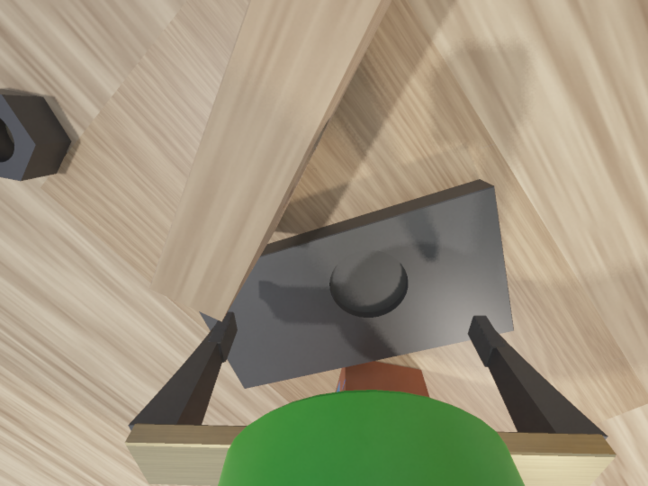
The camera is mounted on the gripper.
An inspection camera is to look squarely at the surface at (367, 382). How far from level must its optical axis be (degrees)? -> 0
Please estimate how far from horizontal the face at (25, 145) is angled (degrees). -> 0
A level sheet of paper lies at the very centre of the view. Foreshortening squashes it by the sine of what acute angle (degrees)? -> 67
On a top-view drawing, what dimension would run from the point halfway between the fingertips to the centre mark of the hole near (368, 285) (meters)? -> 0.010
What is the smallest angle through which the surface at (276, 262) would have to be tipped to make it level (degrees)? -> 0
